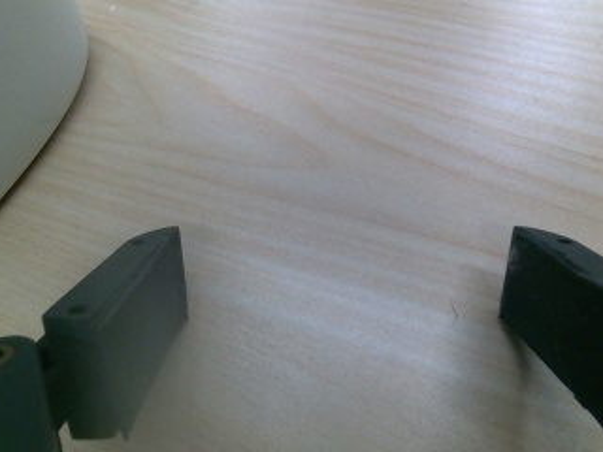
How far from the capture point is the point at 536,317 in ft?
0.271

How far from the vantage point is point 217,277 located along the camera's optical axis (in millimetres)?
128

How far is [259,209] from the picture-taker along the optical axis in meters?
0.137

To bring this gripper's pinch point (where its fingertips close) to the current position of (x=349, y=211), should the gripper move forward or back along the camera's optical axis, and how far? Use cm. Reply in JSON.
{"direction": "forward", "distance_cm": 2.2}

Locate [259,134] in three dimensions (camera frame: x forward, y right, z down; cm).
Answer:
(15.1, -1.5, -3.4)

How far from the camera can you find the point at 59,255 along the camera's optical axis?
13.6 centimetres

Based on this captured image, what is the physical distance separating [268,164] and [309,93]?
0.036 metres

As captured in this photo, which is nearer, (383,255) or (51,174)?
(383,255)

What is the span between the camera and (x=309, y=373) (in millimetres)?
113

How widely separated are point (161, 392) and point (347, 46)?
14.4 centimetres

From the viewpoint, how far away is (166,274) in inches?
3.53

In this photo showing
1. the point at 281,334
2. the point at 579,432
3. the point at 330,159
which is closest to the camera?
the point at 579,432

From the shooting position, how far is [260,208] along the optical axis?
0.451 feet

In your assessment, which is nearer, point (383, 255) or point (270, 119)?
point (383, 255)

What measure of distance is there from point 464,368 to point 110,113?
6.06 inches

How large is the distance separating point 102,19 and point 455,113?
0.530 ft

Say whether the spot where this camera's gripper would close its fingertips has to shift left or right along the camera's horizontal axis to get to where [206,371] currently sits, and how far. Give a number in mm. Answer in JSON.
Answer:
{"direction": "left", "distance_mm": 37}

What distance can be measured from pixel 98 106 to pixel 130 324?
0.404 ft

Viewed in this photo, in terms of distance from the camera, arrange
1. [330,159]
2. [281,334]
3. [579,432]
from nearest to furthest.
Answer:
[579,432] < [281,334] < [330,159]

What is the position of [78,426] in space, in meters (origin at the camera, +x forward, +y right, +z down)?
(0.066, -0.036, 0.032)

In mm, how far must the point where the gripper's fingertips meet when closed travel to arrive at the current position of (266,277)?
27

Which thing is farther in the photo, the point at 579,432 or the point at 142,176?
the point at 142,176

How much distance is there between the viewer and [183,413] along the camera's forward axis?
0.111m

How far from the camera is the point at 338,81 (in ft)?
0.522

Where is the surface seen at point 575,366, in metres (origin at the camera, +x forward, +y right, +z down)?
(0.073, 0.050, 0.025)

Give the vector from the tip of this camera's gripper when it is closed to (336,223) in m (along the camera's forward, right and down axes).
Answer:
(0.020, 0.001, -0.007)
